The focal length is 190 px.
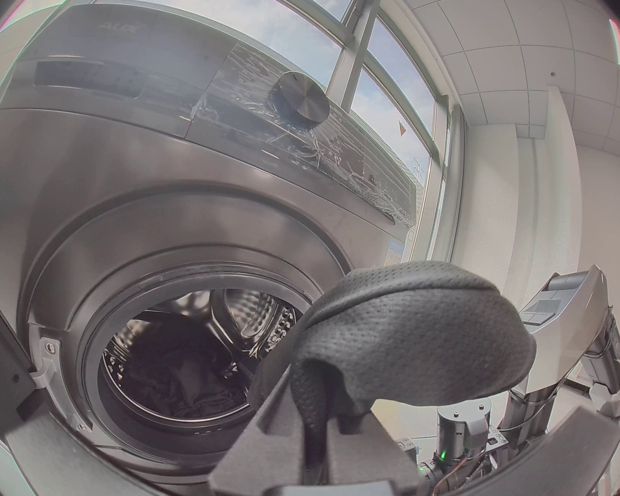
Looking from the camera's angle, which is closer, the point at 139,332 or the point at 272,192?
the point at 272,192

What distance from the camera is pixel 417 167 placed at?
169.4 cm

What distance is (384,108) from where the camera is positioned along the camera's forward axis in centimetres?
122.2

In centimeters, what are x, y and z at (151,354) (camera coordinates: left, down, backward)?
(37.5, 24.3, -33.2)

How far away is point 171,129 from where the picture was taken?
113mm

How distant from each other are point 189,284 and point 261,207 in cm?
9.6

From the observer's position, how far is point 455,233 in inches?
74.19

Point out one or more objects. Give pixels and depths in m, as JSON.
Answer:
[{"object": "garment", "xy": [415, 340], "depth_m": 0.057}]

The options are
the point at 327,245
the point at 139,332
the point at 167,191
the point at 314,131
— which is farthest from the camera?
the point at 139,332

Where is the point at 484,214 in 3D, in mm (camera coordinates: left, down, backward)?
(-1924, -402, -1655)

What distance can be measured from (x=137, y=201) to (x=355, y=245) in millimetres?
244

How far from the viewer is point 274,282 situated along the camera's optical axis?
198 millimetres

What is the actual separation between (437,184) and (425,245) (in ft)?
2.35

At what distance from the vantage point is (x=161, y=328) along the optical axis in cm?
36.3

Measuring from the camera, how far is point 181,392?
0.891 ft

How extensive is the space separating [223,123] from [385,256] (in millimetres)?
292

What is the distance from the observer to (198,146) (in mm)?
128

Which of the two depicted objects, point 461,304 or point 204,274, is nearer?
point 461,304
